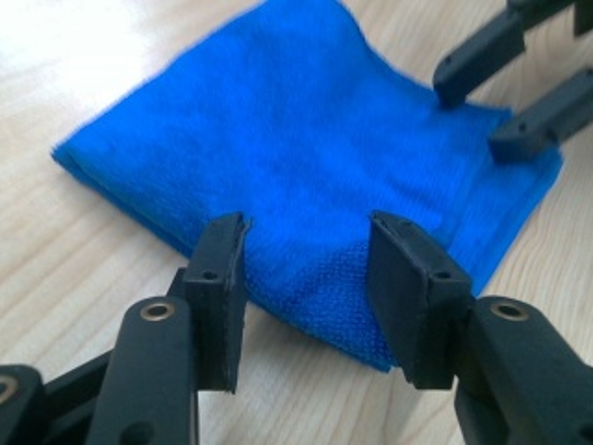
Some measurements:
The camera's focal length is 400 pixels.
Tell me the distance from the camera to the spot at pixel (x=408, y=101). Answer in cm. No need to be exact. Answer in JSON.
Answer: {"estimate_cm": 20}
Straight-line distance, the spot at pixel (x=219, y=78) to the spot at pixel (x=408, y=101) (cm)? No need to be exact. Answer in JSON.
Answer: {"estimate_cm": 9}
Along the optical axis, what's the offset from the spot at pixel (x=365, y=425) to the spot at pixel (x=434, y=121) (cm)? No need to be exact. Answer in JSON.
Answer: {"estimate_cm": 7}
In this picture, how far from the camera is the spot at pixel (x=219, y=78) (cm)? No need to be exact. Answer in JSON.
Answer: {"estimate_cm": 17}
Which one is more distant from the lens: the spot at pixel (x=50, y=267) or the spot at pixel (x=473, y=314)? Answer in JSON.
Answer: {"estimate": "spot at pixel (x=50, y=267)"}
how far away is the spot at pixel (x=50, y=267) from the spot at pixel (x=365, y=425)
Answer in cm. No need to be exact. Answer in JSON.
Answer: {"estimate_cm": 12}
